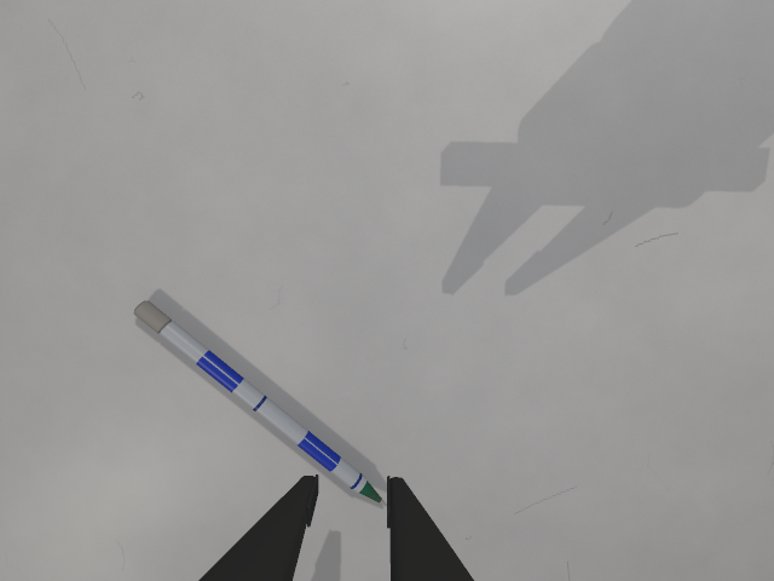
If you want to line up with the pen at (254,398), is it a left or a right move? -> left
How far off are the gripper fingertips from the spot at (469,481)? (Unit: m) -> 0.094 m
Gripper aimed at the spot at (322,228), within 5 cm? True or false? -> false
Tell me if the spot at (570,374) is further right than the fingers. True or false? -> true
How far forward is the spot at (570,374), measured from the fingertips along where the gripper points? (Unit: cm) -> 6.5 cm
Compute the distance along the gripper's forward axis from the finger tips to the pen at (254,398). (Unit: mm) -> 58 mm
